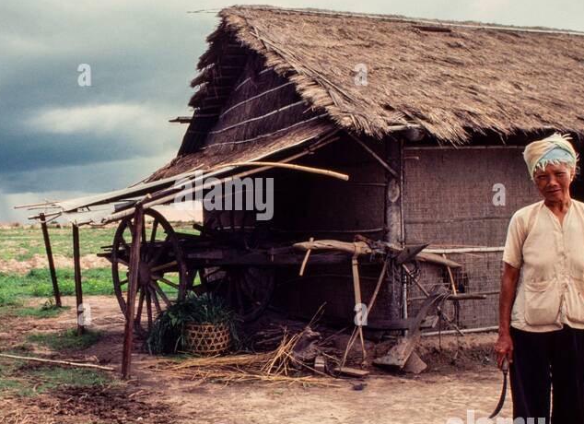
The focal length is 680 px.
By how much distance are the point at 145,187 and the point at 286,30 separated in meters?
3.90

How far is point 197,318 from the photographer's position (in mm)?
9271

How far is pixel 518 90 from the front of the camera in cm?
1076

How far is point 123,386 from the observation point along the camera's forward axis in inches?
291

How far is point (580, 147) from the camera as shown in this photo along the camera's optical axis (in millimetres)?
10744

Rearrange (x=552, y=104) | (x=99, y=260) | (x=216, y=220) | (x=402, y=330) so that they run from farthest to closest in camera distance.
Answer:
(x=99, y=260) → (x=216, y=220) → (x=552, y=104) → (x=402, y=330)

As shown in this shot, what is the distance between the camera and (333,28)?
39.4 feet

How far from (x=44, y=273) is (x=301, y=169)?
16362 mm

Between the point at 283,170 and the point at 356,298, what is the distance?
3.14m

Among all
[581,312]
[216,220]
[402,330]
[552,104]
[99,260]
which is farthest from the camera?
[99,260]

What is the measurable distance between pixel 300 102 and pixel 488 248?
3411mm

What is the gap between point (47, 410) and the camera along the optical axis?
6.24 m

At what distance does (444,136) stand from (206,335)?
3991 millimetres

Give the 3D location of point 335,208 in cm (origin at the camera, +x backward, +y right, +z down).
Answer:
(-1024, 63, -4)

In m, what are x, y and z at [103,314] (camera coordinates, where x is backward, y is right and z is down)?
(-13.49, -3.82, 2.08)

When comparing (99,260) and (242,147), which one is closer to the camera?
(242,147)

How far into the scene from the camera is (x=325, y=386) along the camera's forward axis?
25.2 feet

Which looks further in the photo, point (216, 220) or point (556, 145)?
point (216, 220)

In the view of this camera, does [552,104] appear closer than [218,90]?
Yes

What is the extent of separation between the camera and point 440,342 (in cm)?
894

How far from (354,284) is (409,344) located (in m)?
1.06

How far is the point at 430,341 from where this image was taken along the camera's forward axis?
9.03m

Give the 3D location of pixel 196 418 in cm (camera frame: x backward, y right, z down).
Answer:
(-624, -89, 193)
